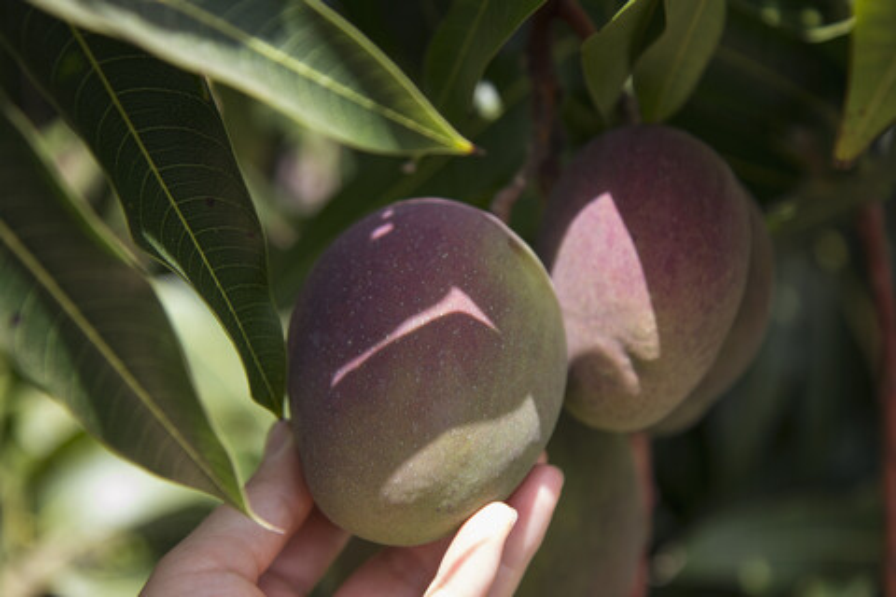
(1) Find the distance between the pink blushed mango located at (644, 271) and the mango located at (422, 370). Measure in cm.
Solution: 8.1
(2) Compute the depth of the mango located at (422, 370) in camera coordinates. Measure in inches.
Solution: 16.1
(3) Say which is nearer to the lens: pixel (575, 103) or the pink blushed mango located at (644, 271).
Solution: pink blushed mango located at (644, 271)
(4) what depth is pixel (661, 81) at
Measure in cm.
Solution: 46.6
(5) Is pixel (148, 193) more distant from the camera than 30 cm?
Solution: yes
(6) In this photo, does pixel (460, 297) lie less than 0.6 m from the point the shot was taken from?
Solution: yes
